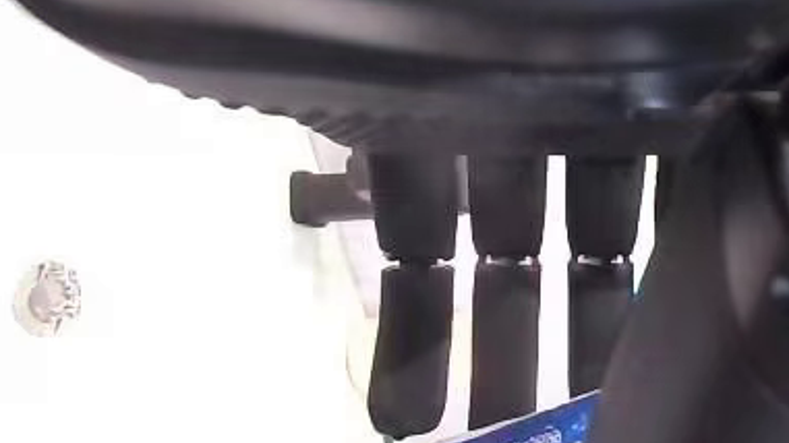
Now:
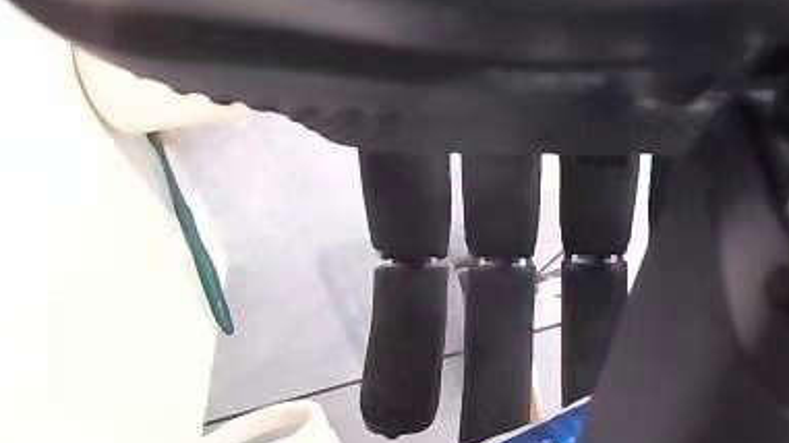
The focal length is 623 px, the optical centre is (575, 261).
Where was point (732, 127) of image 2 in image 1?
on the gripper
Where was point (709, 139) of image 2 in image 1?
on the gripper
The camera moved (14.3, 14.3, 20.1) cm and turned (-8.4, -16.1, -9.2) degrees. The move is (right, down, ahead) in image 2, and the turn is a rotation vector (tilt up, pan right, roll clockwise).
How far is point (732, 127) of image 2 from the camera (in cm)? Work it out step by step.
Same point in image 1: it moves with the camera, so can't triangulate
Estimated depth ≈ 7.2 cm
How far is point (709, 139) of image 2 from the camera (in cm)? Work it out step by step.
Same point in image 1: it moves with the camera, so can't triangulate
Estimated depth ≈ 7.5 cm
